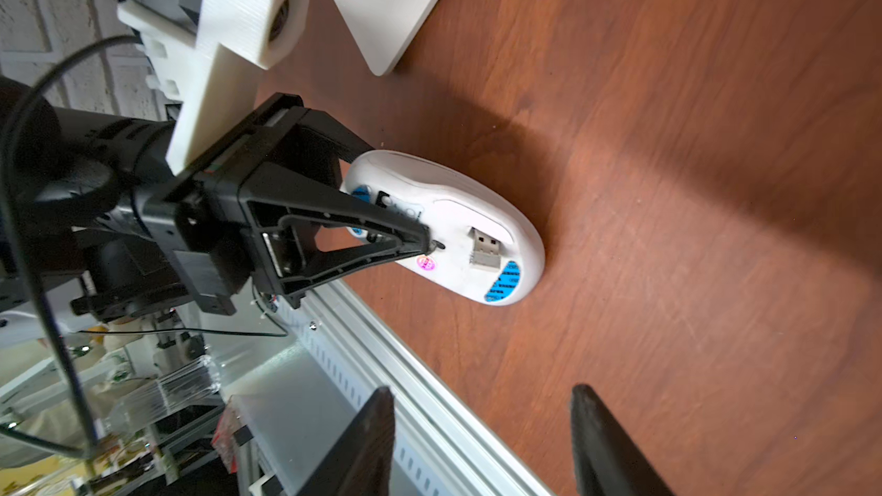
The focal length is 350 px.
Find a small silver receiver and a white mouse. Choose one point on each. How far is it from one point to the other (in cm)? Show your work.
Small silver receiver: pixel (485, 248), depth ~ 16.9 cm
White mouse: pixel (451, 224), depth ~ 16.7 cm
Gap in the image plane ~ 2.0 cm
Depth gap = 16.9 - 16.7 = 0.2 cm
Distance = sqrt(gap in the image plane**2 + depth gap**2) = sqrt(2.0**2 + 0.2**2) = 2.0 cm
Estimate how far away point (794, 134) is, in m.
0.119
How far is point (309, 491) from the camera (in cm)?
6.3
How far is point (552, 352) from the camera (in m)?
0.201
